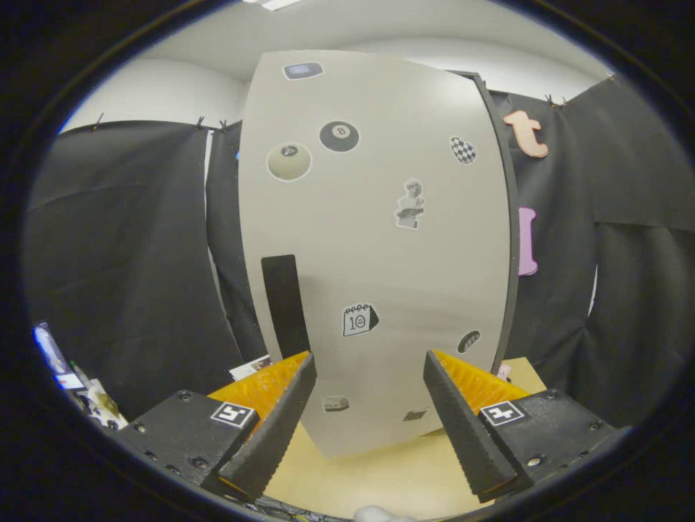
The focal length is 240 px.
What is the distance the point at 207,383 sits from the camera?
922 mm

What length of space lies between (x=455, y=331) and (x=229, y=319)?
3.871 ft

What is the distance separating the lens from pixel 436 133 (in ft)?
0.820

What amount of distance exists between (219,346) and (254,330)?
230 millimetres

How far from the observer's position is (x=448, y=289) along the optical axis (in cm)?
28.6

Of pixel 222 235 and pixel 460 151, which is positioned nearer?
pixel 460 151

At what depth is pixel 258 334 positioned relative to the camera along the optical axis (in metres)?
1.089

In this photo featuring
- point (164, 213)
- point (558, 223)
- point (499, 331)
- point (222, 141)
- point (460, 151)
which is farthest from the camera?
point (222, 141)

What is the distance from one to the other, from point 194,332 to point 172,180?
883 mm

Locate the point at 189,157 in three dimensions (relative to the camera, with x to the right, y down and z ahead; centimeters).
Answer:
(-88.9, -66.3, 97.8)

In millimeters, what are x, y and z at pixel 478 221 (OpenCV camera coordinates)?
(178, -64, 286)

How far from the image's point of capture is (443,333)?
297 mm

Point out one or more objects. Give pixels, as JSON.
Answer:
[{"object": "shut cabinet door", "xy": [385, 239]}]

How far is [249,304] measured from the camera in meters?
1.080

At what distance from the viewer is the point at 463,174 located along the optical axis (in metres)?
0.269

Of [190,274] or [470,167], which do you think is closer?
[470,167]

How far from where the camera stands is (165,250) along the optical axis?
882 millimetres

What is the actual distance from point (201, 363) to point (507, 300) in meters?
1.296
